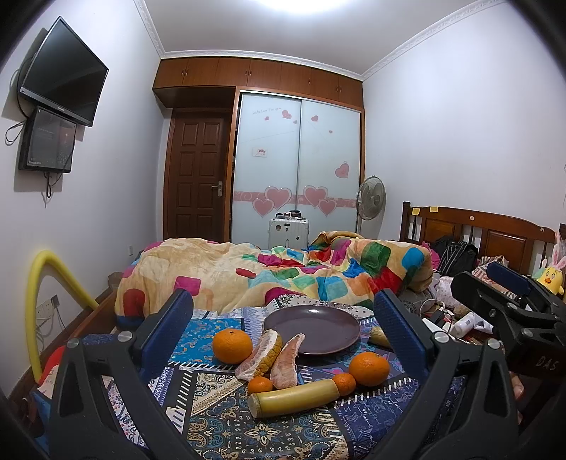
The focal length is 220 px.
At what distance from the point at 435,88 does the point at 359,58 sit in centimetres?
109.4

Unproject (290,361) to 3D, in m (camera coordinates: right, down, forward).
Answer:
(0.010, 0.191, 0.272)

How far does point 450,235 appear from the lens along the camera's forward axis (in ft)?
3.937

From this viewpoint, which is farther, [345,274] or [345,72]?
[345,72]

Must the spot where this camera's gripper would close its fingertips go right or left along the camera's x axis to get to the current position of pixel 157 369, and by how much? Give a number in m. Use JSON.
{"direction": "left", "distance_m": 0.052}

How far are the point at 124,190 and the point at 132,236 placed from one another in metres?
0.498

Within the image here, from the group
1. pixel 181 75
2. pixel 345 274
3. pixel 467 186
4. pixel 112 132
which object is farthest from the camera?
pixel 181 75

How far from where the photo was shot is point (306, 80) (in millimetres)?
2117

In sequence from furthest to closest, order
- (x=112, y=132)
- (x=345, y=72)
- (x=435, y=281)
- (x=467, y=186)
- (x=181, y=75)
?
(x=345, y=72) > (x=181, y=75) > (x=112, y=132) > (x=467, y=186) > (x=435, y=281)

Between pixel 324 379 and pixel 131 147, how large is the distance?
2.310 meters

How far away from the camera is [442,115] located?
3.898ft

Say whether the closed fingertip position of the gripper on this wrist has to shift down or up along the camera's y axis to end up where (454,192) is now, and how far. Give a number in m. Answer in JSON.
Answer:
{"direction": "up", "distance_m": 0.293}

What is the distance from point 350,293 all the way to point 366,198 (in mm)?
1396

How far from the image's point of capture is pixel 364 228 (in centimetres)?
232.0

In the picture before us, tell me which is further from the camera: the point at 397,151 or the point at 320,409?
the point at 397,151

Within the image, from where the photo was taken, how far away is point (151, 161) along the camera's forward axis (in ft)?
7.359

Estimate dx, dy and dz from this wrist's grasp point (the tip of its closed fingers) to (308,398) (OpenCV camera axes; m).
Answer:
(0.030, 0.172, 0.073)

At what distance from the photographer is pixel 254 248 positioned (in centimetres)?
121.7

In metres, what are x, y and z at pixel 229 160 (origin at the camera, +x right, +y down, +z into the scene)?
(-0.558, -0.695, 2.099)

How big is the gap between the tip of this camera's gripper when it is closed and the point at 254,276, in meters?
0.707

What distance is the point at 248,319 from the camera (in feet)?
1.495

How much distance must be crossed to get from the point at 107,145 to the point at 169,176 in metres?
1.360

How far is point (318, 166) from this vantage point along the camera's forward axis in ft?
7.615

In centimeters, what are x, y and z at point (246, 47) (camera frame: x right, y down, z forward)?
(-42.3, -203.8, 180.5)

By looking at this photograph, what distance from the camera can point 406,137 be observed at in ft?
5.434

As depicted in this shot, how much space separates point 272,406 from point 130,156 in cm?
226.6

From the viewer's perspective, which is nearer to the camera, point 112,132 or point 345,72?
point 112,132
